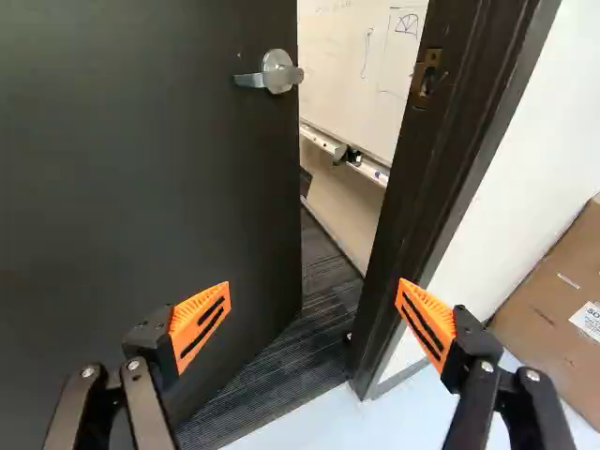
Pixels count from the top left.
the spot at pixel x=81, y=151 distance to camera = 33.4 centimeters
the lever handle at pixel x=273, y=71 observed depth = 43.9 centimeters
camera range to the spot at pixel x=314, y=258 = 145.2 centimeters
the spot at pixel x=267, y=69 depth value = 47.5 centimeters
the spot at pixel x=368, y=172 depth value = 88.4 centimeters
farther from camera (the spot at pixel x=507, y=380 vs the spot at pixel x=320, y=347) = the spot at pixel x=320, y=347
